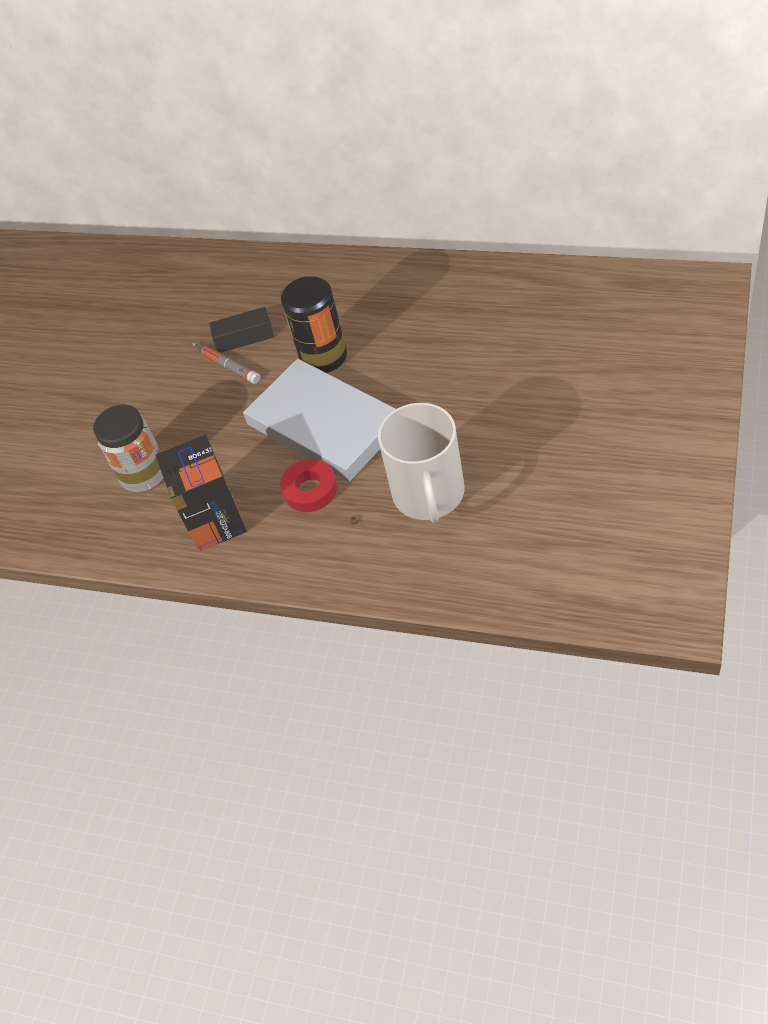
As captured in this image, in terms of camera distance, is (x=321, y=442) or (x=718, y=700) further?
(x=718, y=700)

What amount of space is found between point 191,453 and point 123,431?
10.7cm

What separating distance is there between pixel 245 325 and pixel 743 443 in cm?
123.5

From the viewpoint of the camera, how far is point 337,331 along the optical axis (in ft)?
4.837

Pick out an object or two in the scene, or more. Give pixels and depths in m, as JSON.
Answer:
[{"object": "jar", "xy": [128, 447], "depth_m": 1.372}, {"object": "box", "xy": [320, 418], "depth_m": 1.436}]

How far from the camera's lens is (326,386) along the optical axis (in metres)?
1.466

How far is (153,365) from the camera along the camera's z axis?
1574mm

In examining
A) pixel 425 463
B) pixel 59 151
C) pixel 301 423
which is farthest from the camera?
pixel 59 151

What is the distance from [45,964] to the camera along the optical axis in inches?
75.99

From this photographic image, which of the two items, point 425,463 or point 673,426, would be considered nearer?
point 425,463

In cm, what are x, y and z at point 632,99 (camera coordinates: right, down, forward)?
(31.5, -52.3, 142.6)

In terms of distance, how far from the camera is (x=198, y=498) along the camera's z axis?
1301mm

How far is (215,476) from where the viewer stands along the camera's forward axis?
129.1 cm

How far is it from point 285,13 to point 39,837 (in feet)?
4.844

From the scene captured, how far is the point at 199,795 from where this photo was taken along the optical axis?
2.068 metres

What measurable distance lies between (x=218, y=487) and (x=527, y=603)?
0.378m

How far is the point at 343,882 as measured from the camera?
6.348 ft

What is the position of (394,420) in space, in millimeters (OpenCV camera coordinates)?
(12, -107, 1319)
